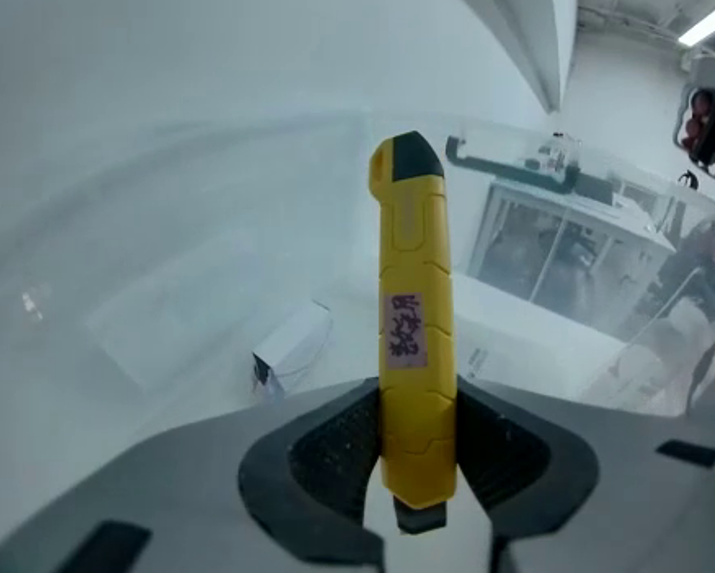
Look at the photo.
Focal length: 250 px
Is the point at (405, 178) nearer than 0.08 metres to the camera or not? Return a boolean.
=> false
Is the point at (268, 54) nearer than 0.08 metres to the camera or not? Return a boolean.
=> false
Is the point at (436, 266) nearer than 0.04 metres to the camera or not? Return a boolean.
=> false
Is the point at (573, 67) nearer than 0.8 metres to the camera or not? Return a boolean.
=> false
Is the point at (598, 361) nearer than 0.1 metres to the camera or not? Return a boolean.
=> false
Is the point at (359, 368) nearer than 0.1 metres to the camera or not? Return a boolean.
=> false
